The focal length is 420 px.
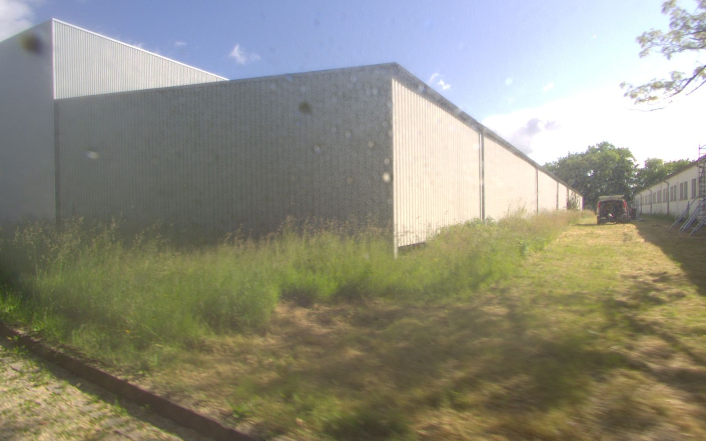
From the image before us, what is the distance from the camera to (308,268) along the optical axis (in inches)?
267

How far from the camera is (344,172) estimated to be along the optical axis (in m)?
9.88

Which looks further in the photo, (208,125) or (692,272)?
(208,125)

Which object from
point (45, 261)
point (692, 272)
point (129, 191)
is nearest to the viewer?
point (45, 261)

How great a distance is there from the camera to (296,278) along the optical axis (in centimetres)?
615

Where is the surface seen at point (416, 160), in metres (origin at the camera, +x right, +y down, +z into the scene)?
(1.55, -1.41, 10.36)

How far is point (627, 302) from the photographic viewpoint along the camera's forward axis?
6178 mm

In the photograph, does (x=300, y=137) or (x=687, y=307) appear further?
(x=300, y=137)

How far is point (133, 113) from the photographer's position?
1396 centimetres

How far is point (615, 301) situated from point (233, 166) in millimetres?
9349

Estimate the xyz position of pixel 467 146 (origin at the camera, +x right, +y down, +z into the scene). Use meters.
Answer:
(3.87, -2.42, 14.24)

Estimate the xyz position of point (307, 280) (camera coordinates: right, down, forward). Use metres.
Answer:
(-0.66, 0.84, 6.24)

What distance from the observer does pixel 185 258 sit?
711cm

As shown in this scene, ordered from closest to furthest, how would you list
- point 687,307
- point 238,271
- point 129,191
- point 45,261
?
point 238,271 → point 687,307 → point 45,261 → point 129,191

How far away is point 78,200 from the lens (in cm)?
1576

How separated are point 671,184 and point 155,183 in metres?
48.5

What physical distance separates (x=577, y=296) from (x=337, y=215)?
5344mm

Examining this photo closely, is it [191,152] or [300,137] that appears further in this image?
[191,152]

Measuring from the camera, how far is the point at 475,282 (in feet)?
22.5

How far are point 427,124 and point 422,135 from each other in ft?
1.66

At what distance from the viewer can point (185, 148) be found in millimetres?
12656

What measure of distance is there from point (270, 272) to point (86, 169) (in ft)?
42.1

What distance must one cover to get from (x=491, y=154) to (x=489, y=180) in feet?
3.72
